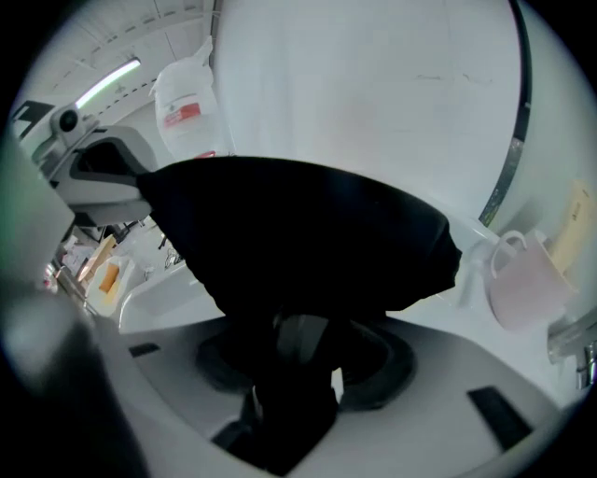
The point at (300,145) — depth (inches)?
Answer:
17.0 inches
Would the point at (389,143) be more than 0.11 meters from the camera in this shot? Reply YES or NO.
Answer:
YES
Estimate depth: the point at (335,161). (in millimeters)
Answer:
335 millimeters
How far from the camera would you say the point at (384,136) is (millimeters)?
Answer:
202 millimeters
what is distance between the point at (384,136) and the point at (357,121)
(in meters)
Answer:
0.070 meters
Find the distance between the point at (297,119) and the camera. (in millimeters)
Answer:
385 millimeters
